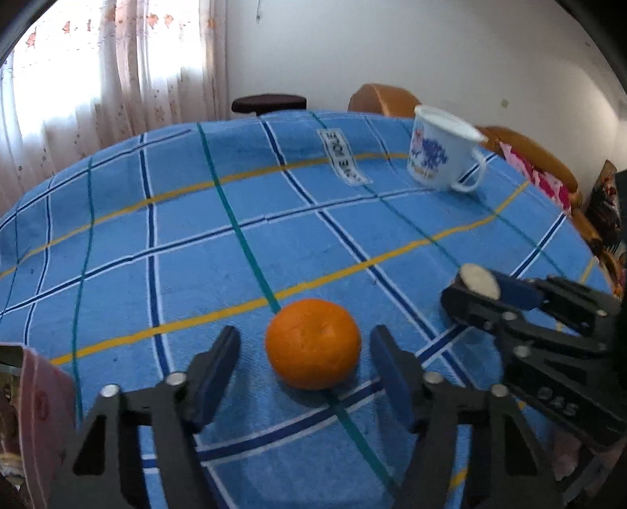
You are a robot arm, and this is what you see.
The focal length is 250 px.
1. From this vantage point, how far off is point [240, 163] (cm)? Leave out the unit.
25.4
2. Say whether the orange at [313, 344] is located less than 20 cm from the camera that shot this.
Yes
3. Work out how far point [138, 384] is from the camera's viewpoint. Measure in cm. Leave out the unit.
9.8
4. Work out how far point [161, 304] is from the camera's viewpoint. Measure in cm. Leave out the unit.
13.8
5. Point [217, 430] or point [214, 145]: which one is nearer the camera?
point [217, 430]
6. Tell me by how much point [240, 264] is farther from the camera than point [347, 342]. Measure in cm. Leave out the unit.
6.5
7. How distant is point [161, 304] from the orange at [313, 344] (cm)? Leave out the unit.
10.9
